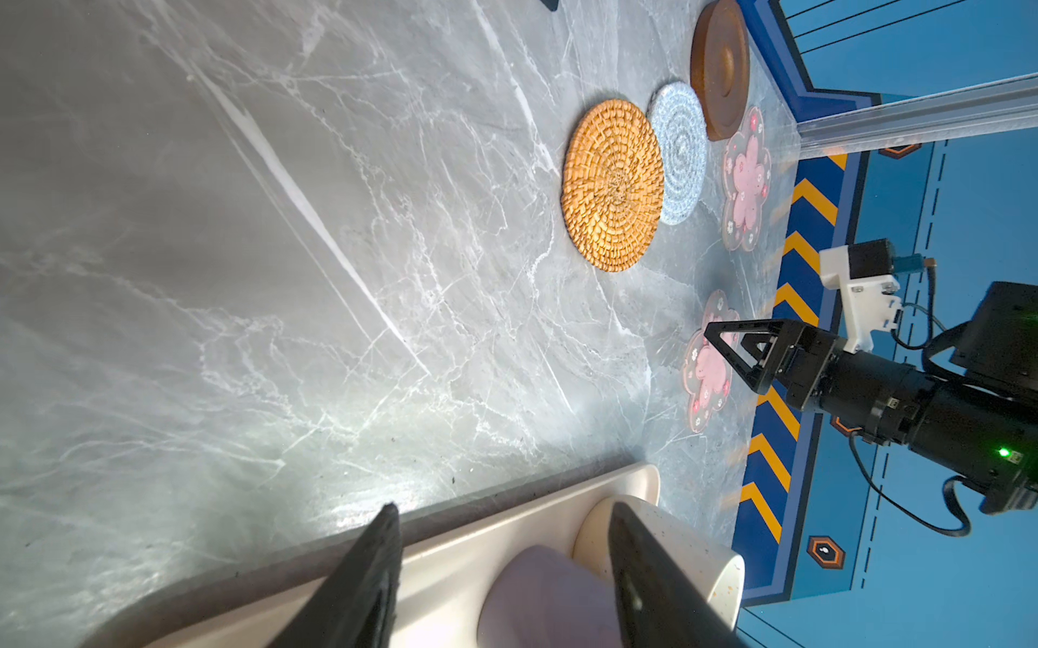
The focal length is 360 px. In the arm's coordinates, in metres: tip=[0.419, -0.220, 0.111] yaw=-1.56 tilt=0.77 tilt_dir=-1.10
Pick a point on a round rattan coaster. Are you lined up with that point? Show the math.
Round rattan coaster: at (614, 160)
Spot straight below the gripper: (364, 412)
Offset right in the image ≈ 0.172 m
Offset up in the image ≈ 0.126 m
Image right, in the arm's axes = (cos(yaw), sin(yaw)) = (cos(-1.56), sin(-1.56)) = (0.011, -1.000)
Image up, in the arm's axes = (-sin(yaw), cos(yaw)) = (1.000, 0.011)
Move = offset right · image right + offset up · image up = 0.172 · (0.011, -1.000) + 0.126 · (1.000, 0.011) = (0.128, -0.171) m
Goal = tip + move = (0.419, -0.220) + (0.128, -0.171) = (0.547, -0.391) m
Length of the move = √(0.128² + (-0.171)²) = 0.214 m
Lined up (within 0.02 m)? 0.214 ≥ 0.02, so no
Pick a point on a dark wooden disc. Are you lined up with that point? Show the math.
Dark wooden disc: at (719, 41)
Spot straight below the gripper: (364, 412)
Offset right in the image ≈ 0.326 m
Offset up in the image ≈ 0.243 m
Image right, in the arm's axes = (cos(yaw), sin(yaw)) = (cos(-1.56), sin(-1.56)) = (0.011, -1.000)
Image up, in the arm's axes = (-sin(yaw), cos(yaw)) = (1.000, 0.011)
Move = offset right · image right + offset up · image up = 0.326 · (0.011, -1.000) + 0.243 · (1.000, 0.011) = (0.247, -0.323) m
Goal = tip + move = (0.419, -0.220) + (0.247, -0.323) = (0.666, -0.543) m
Length of the move = √(0.247² + (-0.323)²) = 0.407 m
Lined up (within 0.02 m)? 0.407 ≥ 0.02, so no
